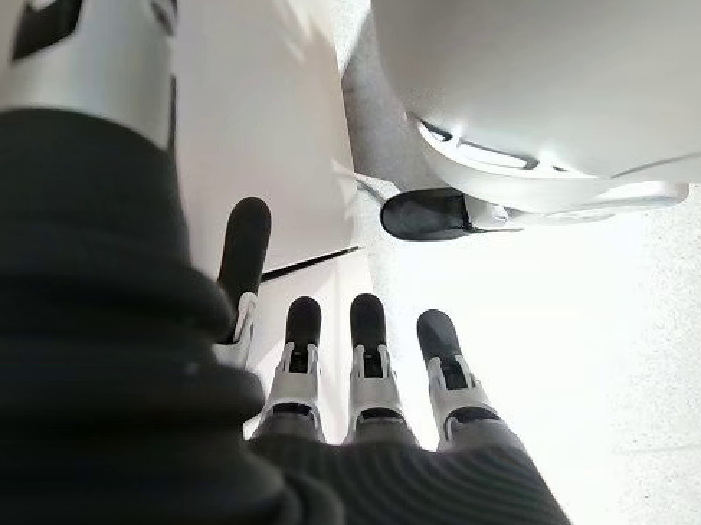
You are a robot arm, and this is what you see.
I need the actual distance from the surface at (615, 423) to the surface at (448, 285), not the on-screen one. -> Just about 24.3cm.
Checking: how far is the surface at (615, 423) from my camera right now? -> Looks like 57.7cm.
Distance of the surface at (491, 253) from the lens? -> About 56.0cm.
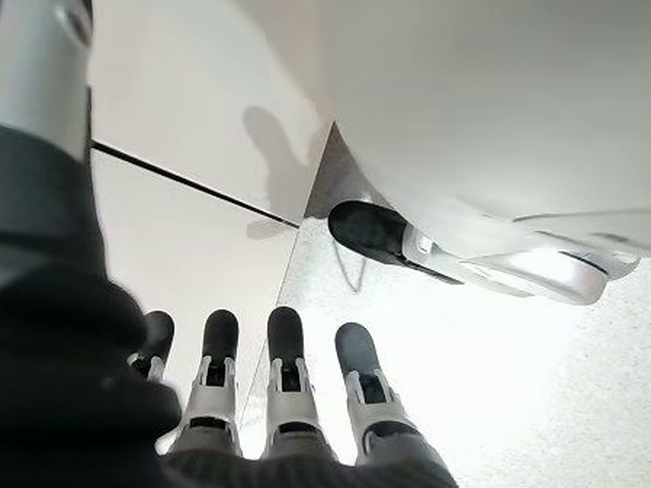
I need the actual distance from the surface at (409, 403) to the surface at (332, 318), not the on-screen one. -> Just about 13.0cm.
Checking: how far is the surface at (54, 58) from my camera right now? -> Looks like 6.2cm.
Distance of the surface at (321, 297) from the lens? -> About 57.9cm.
